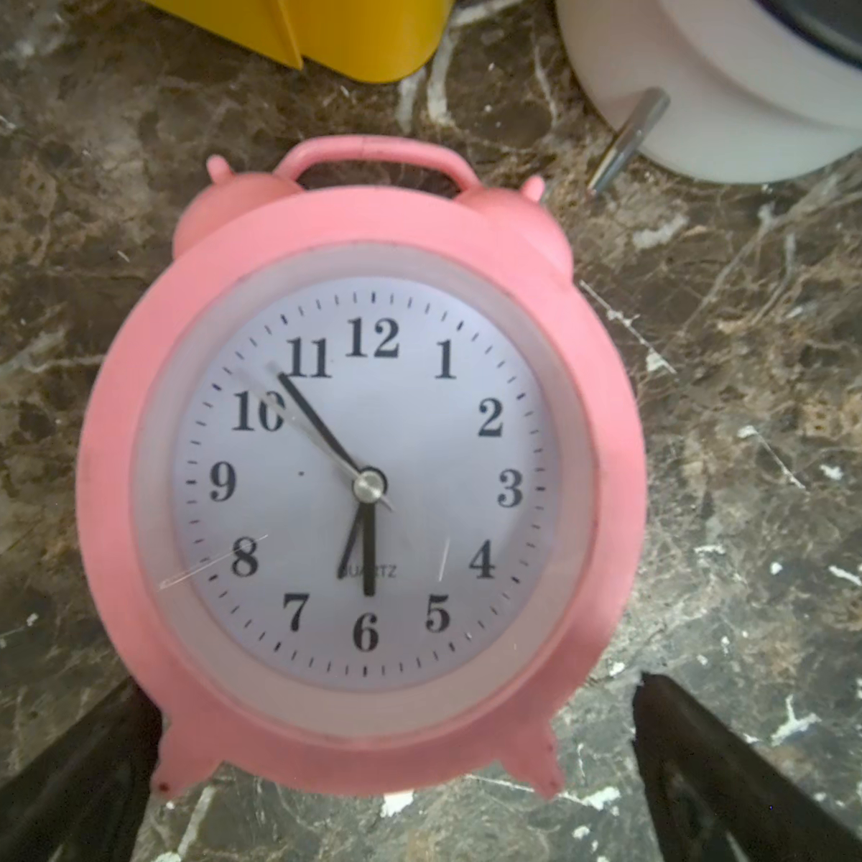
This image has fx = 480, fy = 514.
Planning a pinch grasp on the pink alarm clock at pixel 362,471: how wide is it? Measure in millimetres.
102mm.

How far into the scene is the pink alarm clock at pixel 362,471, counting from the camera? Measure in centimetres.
10cm.

